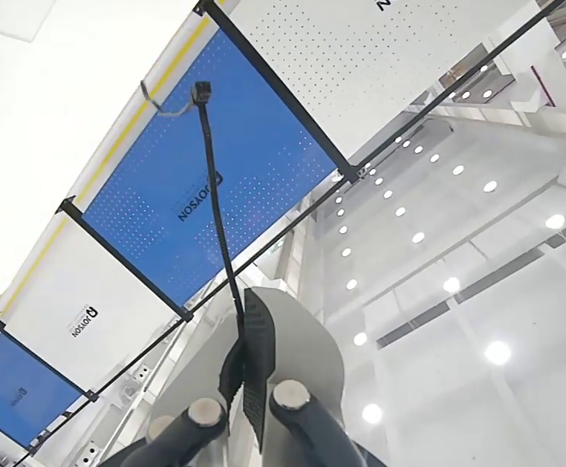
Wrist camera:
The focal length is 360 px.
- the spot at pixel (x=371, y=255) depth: 7.45m
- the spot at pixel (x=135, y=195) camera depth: 2.26m
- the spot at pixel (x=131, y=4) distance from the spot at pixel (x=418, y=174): 8.57m
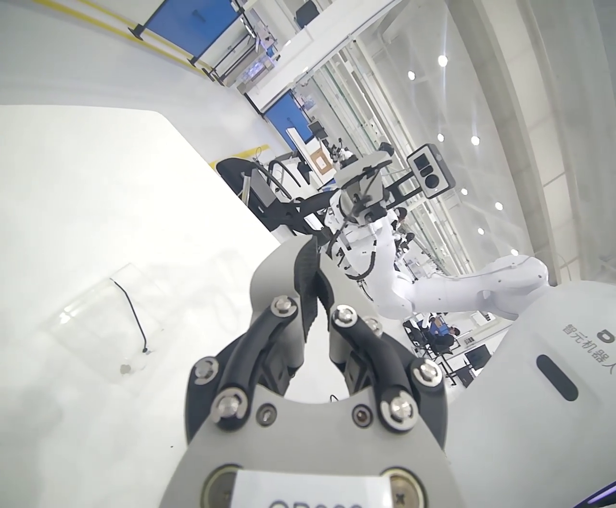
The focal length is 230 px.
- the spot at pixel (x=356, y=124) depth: 5.85m
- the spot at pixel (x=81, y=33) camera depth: 1.46m
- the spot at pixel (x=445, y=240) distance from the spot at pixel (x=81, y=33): 7.40m
